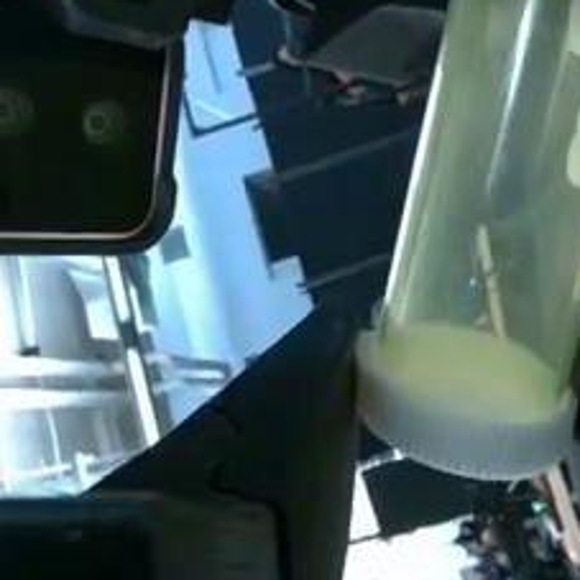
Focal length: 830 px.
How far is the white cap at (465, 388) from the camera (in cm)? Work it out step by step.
Real span ≈ 1.5 cm
Opposite edges: (465, 330), (465, 476)
Span in pixels = 476 − 330 = 146 px
Depth = focal length × real span / span in pixels = 830 × 1.5 / 146 = 8.5 cm
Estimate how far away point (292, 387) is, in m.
0.08
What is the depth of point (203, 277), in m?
3.80
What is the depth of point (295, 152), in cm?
365.9
